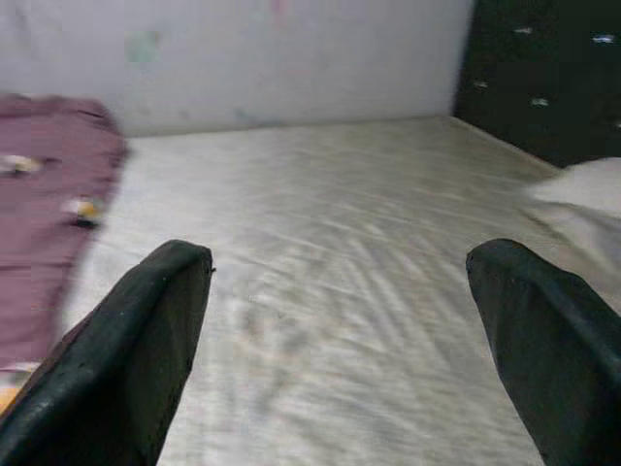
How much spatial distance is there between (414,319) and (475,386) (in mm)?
130

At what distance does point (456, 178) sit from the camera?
3.462 feet

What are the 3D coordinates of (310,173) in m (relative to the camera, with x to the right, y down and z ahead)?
(-0.004, -0.150, 1.062)

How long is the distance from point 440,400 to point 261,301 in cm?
30.1

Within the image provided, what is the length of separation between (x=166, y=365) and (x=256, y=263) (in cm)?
65.7

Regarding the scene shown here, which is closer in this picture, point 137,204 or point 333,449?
point 333,449

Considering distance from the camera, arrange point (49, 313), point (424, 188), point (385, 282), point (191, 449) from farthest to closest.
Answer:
1. point (424, 188)
2. point (385, 282)
3. point (49, 313)
4. point (191, 449)

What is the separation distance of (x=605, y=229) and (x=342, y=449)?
24.56 inches

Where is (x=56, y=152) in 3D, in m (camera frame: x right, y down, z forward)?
(-0.663, -0.198, 1.016)

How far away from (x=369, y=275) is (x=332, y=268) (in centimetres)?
6.7

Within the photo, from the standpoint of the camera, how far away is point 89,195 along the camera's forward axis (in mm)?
864

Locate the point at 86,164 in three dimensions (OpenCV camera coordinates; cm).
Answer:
(-56.9, -16.3, 98.9)

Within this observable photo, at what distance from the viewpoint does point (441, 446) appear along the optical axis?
1.476ft

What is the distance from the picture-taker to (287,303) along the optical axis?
639 mm

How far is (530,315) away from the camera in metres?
0.079

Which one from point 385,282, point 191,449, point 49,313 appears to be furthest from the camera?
point 385,282

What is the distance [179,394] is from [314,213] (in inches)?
31.66

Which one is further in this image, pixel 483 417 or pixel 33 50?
pixel 33 50

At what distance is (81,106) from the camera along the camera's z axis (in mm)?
1137

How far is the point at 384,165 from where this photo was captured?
111.9 cm

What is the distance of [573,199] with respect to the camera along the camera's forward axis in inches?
30.48

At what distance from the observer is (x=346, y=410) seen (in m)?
0.485

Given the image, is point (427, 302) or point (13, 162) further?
point (13, 162)
